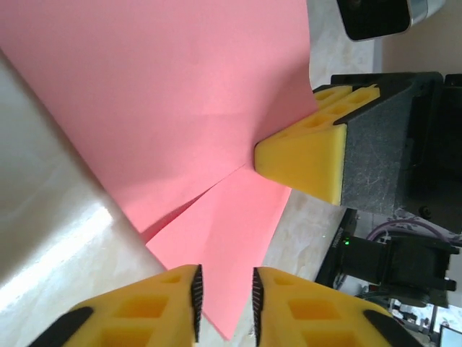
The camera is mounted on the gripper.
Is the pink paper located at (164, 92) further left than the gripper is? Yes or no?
Yes.
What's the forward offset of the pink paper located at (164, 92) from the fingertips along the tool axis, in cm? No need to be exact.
5 cm.
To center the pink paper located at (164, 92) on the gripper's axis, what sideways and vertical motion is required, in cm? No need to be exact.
3 cm to the left and 5 cm up.
